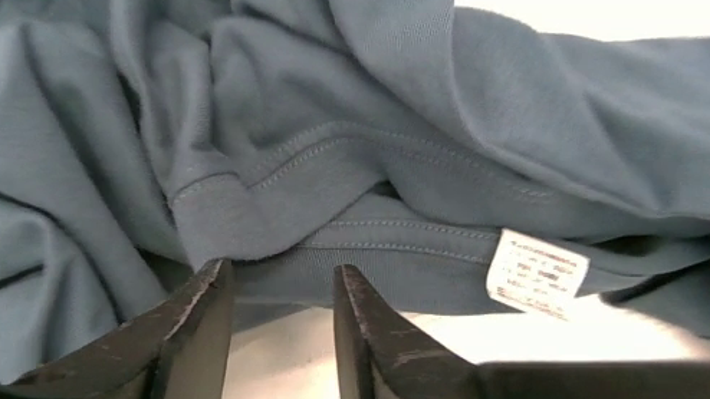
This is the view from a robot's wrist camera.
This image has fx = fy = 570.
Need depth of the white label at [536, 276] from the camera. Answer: 17.7 centimeters
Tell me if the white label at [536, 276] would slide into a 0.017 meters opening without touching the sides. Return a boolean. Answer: false
